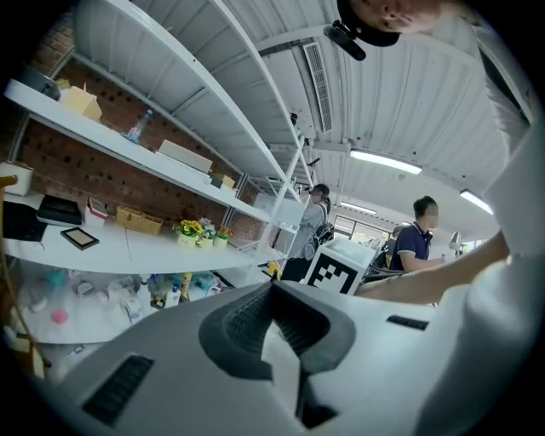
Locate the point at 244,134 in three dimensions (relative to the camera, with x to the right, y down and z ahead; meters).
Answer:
(-0.182, -0.529, 0.702)

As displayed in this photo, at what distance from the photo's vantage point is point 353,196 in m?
3.81

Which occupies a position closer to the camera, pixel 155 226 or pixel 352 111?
pixel 155 226

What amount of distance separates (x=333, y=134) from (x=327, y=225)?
194.4cm

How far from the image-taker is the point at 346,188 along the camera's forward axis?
3.87m

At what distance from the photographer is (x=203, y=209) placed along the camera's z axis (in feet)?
4.24

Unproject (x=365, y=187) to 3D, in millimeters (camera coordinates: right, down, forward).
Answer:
(2709, -930, 3279)

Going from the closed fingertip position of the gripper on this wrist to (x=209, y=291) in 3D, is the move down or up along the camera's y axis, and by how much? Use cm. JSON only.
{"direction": "down", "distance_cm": 61.1}

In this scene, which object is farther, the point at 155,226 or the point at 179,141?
the point at 179,141

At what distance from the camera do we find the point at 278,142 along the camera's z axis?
136.4cm

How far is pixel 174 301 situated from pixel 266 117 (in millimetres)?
1653

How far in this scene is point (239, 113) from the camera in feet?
1.83

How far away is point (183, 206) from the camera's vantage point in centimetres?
107.4

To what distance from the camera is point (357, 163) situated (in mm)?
2516

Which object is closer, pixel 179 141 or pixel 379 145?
pixel 179 141

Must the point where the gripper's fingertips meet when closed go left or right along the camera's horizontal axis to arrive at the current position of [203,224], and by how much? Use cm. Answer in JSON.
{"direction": "left", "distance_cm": 60.6}

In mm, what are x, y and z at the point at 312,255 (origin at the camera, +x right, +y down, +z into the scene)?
(382, 364, 1242)

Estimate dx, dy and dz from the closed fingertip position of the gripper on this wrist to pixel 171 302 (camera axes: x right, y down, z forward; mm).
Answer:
(-678, 494, 506)

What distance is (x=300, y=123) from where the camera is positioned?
1.73 meters

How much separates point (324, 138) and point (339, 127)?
0.45m

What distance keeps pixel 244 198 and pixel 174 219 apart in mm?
1001

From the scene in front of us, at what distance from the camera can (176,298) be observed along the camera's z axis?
645 millimetres

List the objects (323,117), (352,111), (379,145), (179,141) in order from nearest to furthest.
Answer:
1. (179,141)
2. (352,111)
3. (323,117)
4. (379,145)

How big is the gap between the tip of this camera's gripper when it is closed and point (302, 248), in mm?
1235

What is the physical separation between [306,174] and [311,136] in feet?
2.53

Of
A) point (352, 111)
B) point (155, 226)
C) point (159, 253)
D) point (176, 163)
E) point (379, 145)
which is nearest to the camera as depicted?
point (176, 163)

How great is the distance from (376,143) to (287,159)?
5.701 ft
